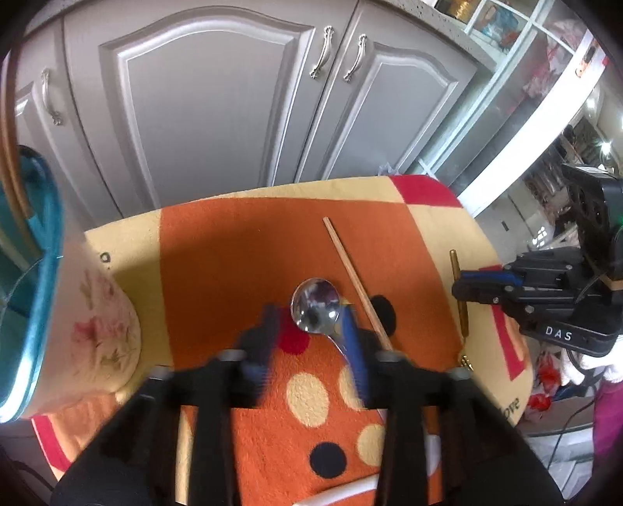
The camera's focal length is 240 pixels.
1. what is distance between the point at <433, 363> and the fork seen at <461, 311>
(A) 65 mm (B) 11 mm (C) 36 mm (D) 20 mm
A
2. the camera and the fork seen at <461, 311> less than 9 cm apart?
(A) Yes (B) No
B
